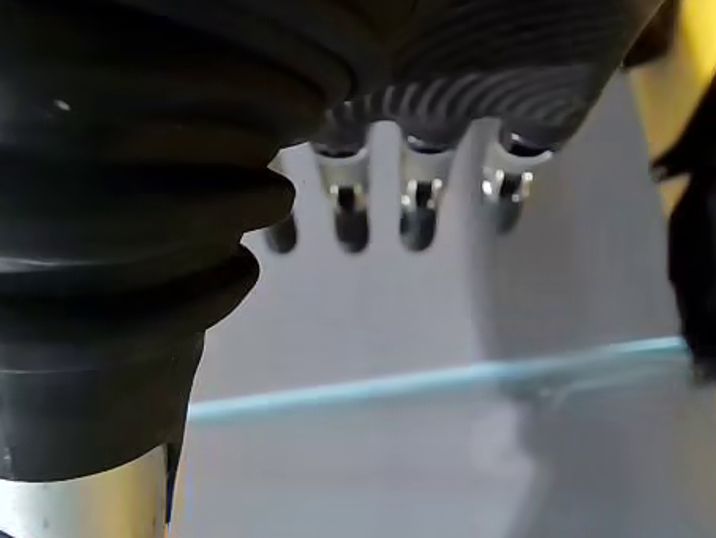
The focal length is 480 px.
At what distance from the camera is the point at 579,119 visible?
0.104 m

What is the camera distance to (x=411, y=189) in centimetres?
17.6

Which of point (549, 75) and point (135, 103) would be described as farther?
point (549, 75)

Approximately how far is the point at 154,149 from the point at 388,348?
79.6 centimetres

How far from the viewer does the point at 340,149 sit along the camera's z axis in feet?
0.461

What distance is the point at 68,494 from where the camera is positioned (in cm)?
5.9

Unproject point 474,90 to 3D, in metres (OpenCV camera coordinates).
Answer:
(0.020, -0.030, 0.085)

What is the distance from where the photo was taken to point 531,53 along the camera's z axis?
3.07 inches

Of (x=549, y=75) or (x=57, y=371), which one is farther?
(x=549, y=75)

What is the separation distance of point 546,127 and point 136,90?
8.3 centimetres

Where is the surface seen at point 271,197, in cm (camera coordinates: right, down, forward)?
(-1.2, -0.9, 6.5)

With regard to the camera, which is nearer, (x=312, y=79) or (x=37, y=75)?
(x=37, y=75)

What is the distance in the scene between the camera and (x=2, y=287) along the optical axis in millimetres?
49

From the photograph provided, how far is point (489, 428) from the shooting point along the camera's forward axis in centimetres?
75.1

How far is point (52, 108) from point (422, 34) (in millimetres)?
48

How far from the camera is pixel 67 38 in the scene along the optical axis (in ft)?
0.136

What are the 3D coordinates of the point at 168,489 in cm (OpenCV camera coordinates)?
(-3.1, 3.6, 7.4)

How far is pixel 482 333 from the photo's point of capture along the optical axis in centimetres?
79.4

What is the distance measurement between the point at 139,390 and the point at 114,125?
0.032m

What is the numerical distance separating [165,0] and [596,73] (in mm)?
73

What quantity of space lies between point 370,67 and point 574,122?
0.189 ft
